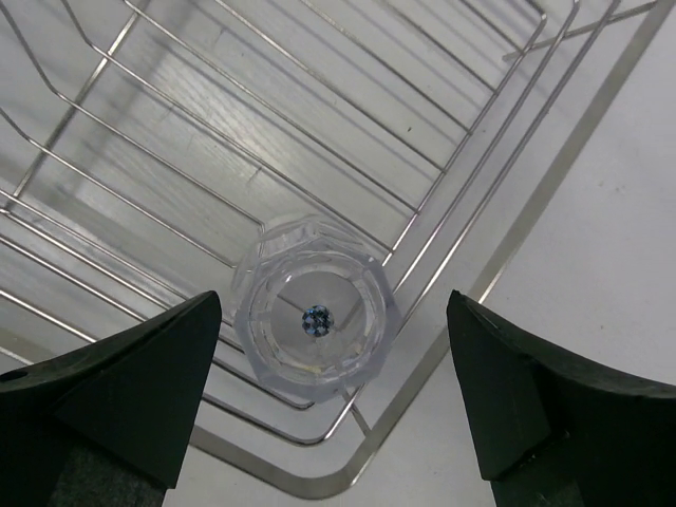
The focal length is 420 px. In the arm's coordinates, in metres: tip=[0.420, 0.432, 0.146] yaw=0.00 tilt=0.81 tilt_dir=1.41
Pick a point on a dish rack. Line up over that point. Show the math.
Dish rack: at (170, 126)
Where the gripper would land: (327, 295)
Gap right in the image ≈ -0.086 m
Gap up in the image ≈ 0.087 m
Image right, in the arm's axes = (cos(yaw), sin(yaw)) = (cos(0.00), sin(0.00)) = (1.000, 0.000)
Image up, in the arm's axes = (-sin(yaw), cos(yaw)) = (0.000, 1.000)
Move = gap right × image right + gap up × image up = -0.086 × (1.000, 0.000) + 0.087 × (0.000, 1.000) = (-0.086, 0.087) m
New position = tip + move = (0.420, 0.432) + (-0.086, 0.087) = (0.334, 0.519) m
Distance to move = √((-0.086)² + 0.087²) = 0.122 m
Lined up before the move (within 0.02 m)? 0.122 ≥ 0.02, so no
